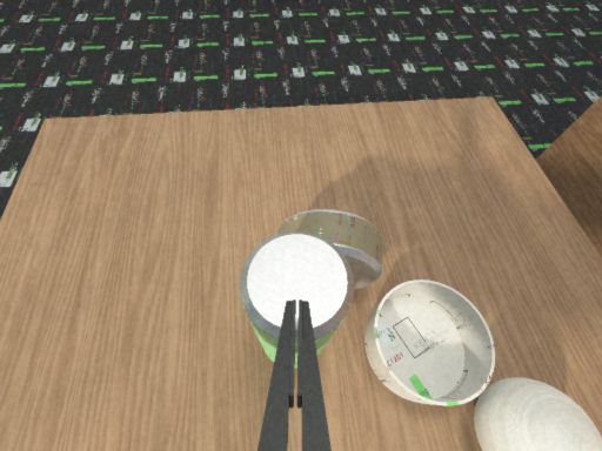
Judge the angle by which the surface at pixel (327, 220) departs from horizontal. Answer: Approximately 8 deg.
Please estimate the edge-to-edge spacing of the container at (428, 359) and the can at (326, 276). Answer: Approximately 3 cm.
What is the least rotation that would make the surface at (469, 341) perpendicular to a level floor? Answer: Approximately 3 deg.
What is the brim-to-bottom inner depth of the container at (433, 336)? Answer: Approximately 4 cm.
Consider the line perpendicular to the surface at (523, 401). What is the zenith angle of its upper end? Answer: Approximately 49 deg.
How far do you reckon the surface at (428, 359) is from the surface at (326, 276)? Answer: Approximately 16 cm.
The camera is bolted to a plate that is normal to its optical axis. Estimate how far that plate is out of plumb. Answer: Approximately 60 deg.
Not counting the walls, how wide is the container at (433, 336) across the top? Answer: Approximately 8 cm.
